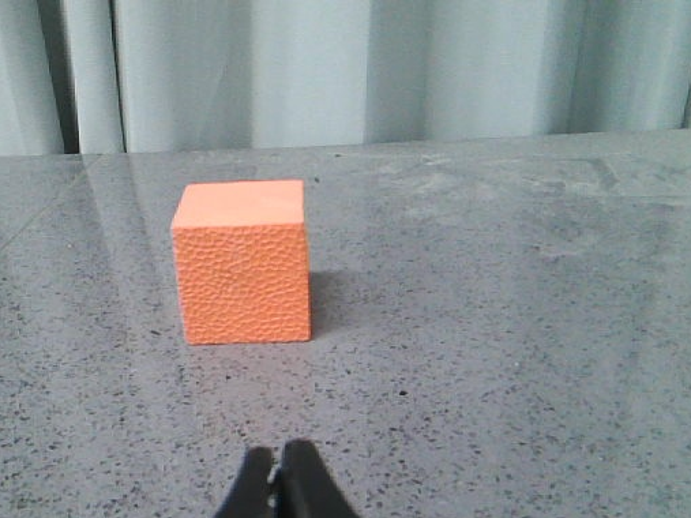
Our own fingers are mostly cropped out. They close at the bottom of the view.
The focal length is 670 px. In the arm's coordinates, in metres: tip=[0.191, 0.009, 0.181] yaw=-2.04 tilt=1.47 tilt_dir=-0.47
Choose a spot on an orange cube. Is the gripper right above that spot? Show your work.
Orange cube: pixel (241, 258)
Spot straight below the gripper: below the image
Offset right in the image ~ -0.021 m
Offset up in the image ~ 0.187 m
Image right, in the arm's axes = (cos(yaw), sin(yaw)) = (cos(-2.04), sin(-2.04)) = (-0.452, -0.892)
Image up, in the arm's axes = (-sin(yaw), cos(yaw)) = (0.892, -0.452)
Move = offset right * image right + offset up * image up = -0.021 * (-0.452, -0.892) + 0.187 * (0.892, -0.452) = (0.176, -0.066) m
New position = tip + move = (0.191, 0.009) + (0.176, -0.066) = (0.367, -0.057) m
Length of the move = sqrt(0.176**2 + (-0.066)**2) = 0.188 m
Lined up (within 0.02 m)? 0.188 >= 0.02, so no
